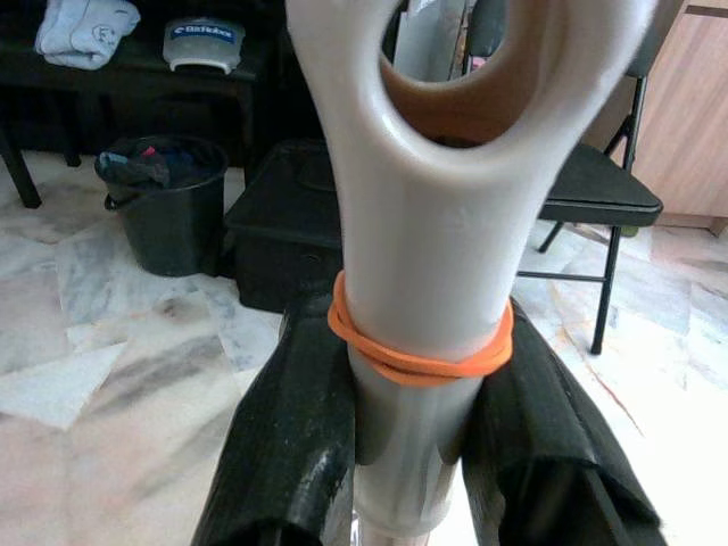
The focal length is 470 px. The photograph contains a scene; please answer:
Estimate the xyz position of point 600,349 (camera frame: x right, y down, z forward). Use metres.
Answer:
(0.574, 0.196, 1.140)

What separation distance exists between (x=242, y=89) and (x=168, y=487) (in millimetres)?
865

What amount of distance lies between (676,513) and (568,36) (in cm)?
108.6

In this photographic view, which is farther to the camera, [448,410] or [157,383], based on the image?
[157,383]

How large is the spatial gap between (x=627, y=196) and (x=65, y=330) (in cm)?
122.5

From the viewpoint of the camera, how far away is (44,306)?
1.062 metres

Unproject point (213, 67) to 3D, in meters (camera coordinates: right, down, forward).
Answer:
(-0.355, -0.467, 1.064)

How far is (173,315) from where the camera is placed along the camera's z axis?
1084 millimetres

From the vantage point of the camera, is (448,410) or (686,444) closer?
(448,410)

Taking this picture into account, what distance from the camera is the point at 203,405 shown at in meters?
0.919

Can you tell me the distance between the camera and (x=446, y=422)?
6.8 centimetres

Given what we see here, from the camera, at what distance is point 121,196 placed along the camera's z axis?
1028mm

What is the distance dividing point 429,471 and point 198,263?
1.186m

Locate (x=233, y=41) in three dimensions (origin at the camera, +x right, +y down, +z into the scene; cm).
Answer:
(-32.5, -55.7, 112.2)

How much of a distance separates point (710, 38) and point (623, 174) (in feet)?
1.944

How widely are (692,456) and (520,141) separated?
1.173 meters

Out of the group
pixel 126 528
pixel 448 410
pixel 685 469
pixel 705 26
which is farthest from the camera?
pixel 705 26

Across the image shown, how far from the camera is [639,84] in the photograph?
3.483 feet

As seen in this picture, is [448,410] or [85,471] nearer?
[448,410]

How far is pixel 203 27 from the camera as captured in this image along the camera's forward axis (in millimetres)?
1115

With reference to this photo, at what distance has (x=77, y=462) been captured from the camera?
2.678ft

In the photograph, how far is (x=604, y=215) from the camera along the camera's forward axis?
0.901m

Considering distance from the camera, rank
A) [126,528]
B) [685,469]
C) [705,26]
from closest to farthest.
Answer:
[126,528] < [685,469] < [705,26]
